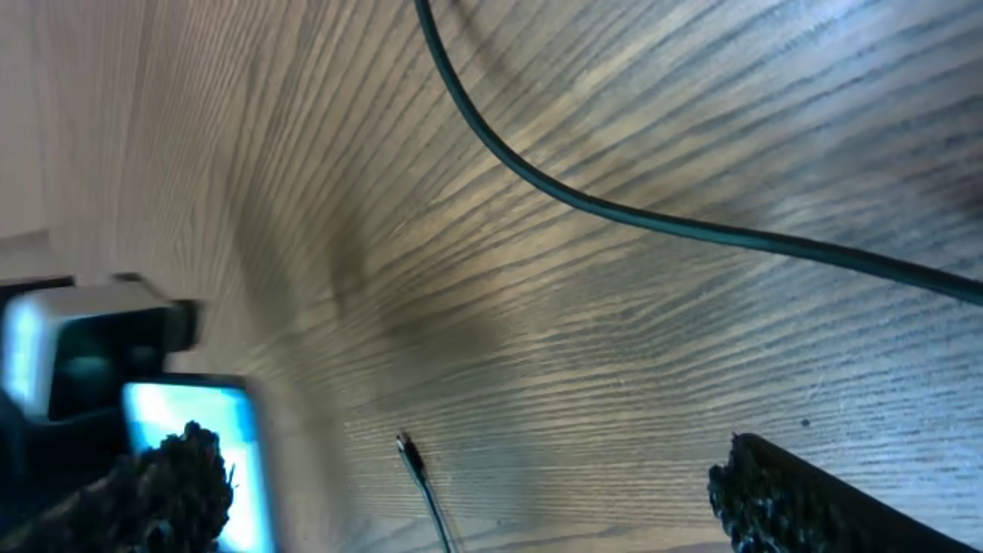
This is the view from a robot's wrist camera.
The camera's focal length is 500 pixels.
the phone at (169,400) side relative to gripper (left/right):
left
jaw tips to the phone at (169,400) forward along the gripper's pointing direction:
0.065 m
